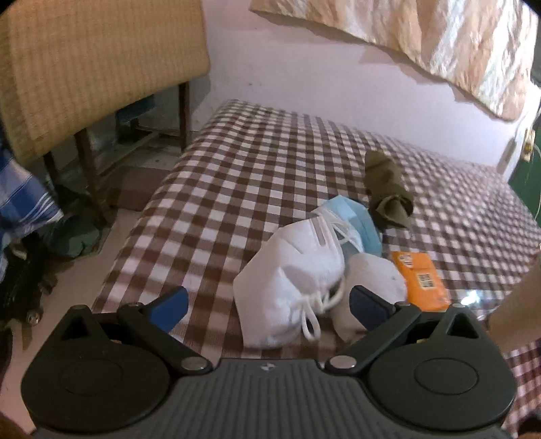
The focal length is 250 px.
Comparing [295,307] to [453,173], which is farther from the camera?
[453,173]

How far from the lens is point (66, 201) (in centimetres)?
66.4

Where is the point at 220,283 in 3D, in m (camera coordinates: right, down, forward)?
(-0.041, 0.043, 0.187)

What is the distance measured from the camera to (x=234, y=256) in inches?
8.19

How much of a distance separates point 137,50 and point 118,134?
0.775m

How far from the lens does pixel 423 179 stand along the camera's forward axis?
1.217 ft

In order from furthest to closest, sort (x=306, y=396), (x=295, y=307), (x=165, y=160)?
(x=165, y=160)
(x=295, y=307)
(x=306, y=396)

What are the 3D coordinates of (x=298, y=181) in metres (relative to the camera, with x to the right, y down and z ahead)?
(0.032, -0.058, 0.305)

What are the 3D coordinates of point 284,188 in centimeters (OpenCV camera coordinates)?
(1.4, -4.6, 29.0)

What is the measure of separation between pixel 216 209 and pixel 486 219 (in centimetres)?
44.7

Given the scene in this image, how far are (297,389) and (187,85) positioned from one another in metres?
0.970

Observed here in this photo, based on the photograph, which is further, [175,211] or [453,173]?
[453,173]

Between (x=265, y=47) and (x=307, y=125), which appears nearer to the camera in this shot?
(x=307, y=125)

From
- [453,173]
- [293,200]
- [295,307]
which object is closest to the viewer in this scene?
[295,307]

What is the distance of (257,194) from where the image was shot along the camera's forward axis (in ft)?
0.902

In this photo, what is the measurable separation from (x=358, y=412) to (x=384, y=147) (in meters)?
0.482

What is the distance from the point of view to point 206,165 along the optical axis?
29.1 centimetres

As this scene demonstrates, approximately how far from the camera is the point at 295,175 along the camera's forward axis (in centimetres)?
31.4

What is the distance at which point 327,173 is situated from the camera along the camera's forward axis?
0.330 m

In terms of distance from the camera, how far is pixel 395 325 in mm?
74

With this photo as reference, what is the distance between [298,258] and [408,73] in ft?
2.995

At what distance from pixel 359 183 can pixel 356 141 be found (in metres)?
0.148

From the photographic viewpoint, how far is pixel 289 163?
1.095ft
